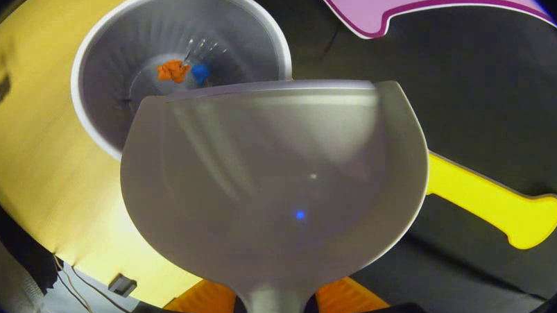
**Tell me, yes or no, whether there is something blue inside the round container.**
Yes, there is something blue inside the container.

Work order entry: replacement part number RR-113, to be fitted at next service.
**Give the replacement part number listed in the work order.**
RR-113

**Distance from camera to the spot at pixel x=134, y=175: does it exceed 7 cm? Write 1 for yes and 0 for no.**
1

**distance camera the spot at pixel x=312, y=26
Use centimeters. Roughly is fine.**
25 cm

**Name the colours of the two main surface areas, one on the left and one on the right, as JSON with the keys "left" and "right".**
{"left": "yellowish tan", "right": "black"}

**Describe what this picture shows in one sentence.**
A grey, dustpan-like scoop is seen up close from above, with a round bin holding small orange and blue items behind it, and yellow and purple-pink objects on a dark surface to the right.

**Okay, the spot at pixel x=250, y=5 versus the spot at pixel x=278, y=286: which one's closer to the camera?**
the spot at pixel x=278, y=286

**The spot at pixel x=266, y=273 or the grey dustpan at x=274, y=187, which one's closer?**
the spot at pixel x=266, y=273

